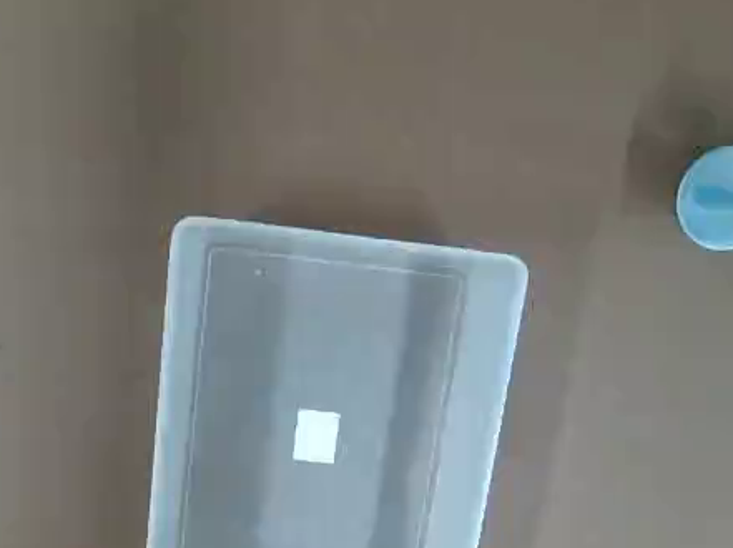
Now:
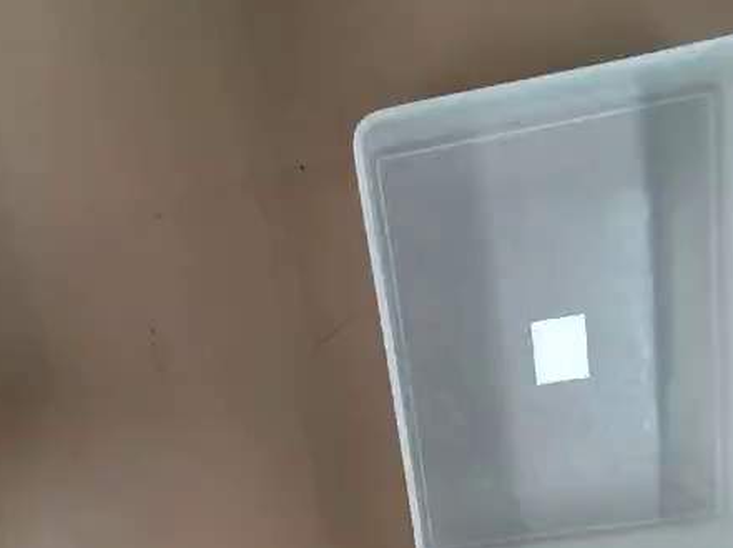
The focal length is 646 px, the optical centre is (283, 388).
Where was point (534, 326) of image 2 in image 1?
[300, 412]
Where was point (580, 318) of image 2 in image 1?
[336, 416]
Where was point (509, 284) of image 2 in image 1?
[290, 375]
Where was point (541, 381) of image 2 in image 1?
[296, 457]
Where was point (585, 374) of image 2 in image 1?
[330, 461]
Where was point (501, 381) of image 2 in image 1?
[266, 448]
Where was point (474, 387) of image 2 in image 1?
[245, 448]
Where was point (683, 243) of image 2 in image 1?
[423, 381]
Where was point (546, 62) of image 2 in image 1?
[354, 218]
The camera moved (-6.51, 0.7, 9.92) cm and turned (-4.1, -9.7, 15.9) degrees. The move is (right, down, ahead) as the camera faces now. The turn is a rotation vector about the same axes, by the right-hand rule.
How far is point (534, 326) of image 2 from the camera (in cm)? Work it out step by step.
In image 1: (300, 412)
Lens distortion: small
Corrected for the turn = (300, 412) rotated by (4.1, 9.7, -15.9) degrees = (409, 345)
Disparity in x = 409 - 534 = -125 px
Pixels from centre = 409 - 283 = 126 px
Depth = (focal length * move right - pixels from centre * move ahead) / disparity = (646 * (-6.51) - 126 * 9.92) / (-125) = (-4205.46 - 1249.92) / (-125) = -5455.38 / (-125) = 43.6 cm
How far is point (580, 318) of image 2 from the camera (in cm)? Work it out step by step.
In image 1: (336, 416)
Lens distortion: small
Corrected for the turn = (336, 416) rotated by (4.1, 9.7, -15.9) degrees = (447, 339)
Disparity in x = 447 - 580 = -133 px
Pixels from centre = 447 - 283 = 164 px
Depth = (focal length * move right - pixels from centre * move ahead) / disparity = (646 * (-6.51) - 164 * 9.92) / (-133) = (-4205.46 - 1626.88) / (-133) = -5832.34 / (-133) = 43.9 cm
